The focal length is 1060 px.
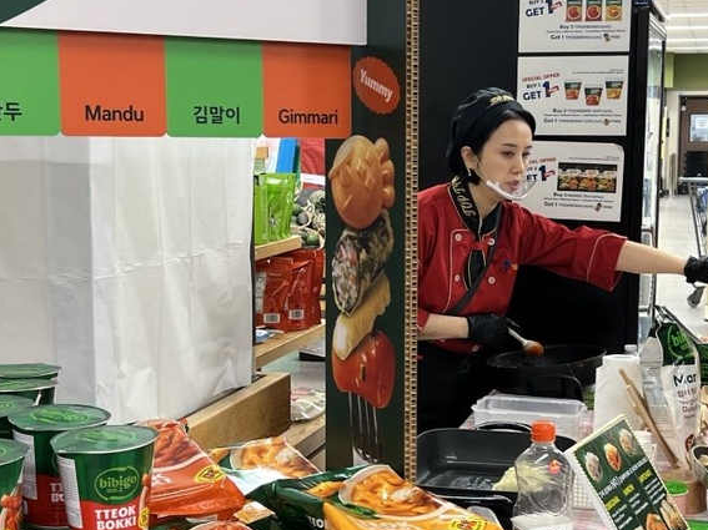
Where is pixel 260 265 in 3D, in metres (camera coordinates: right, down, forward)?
(-0.34, 0.00, 3.95)

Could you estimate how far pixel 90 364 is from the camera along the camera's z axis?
2.74 m

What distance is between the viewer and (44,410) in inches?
56.3

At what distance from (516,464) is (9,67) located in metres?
1.24

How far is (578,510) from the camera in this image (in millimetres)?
2458

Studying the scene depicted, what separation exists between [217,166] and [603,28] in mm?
1679

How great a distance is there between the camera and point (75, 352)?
2.73 meters

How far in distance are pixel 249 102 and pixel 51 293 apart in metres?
1.09

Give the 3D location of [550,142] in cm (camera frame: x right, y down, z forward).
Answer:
(79, -49, 421)

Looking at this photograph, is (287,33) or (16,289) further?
(16,289)

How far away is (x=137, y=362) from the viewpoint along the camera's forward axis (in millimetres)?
2936

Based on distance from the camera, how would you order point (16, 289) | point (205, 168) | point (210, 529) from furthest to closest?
point (205, 168)
point (16, 289)
point (210, 529)

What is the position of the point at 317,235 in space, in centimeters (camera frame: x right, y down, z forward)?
(-14, -12, 433)

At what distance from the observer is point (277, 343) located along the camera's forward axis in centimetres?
389

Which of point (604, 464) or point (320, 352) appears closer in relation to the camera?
point (604, 464)

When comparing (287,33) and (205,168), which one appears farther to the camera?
(205,168)

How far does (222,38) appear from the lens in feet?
5.92

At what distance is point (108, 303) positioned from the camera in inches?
109

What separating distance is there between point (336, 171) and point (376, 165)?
0.17 m

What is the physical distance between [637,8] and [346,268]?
2393 millimetres

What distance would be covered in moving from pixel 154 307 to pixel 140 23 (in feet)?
4.58

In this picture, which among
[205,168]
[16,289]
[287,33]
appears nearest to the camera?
[287,33]

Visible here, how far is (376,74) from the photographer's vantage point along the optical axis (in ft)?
6.23
